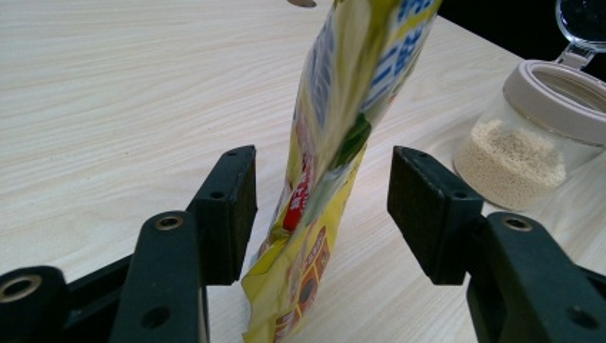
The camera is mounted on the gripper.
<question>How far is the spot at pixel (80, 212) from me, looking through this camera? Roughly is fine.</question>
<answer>roughly 0.19 m</answer>
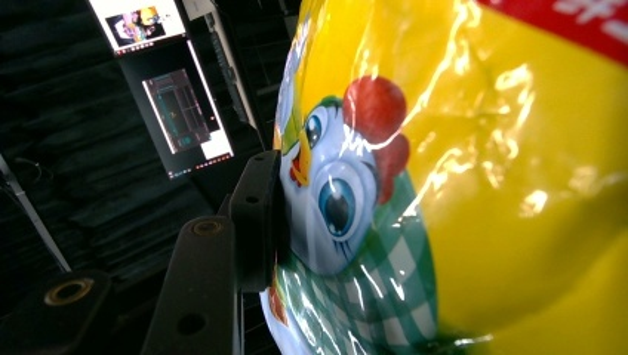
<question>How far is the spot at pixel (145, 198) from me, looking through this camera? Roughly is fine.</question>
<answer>roughly 2.29 m</answer>
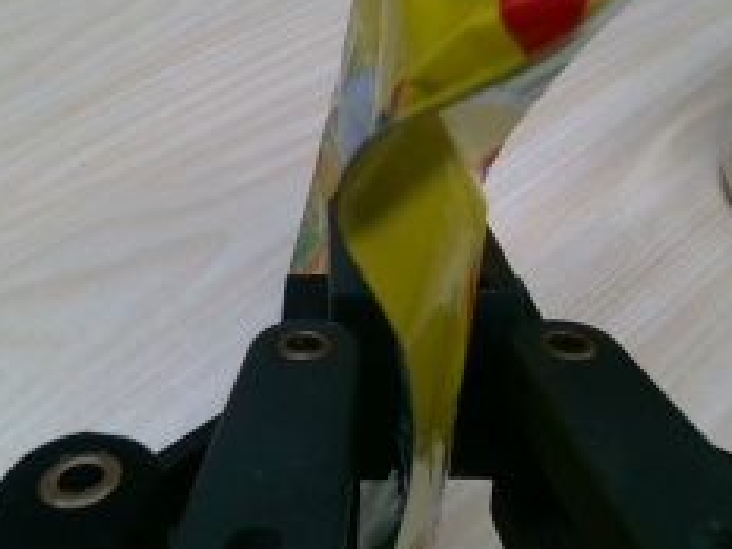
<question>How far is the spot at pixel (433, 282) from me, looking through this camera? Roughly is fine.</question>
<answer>roughly 0.08 m</answer>
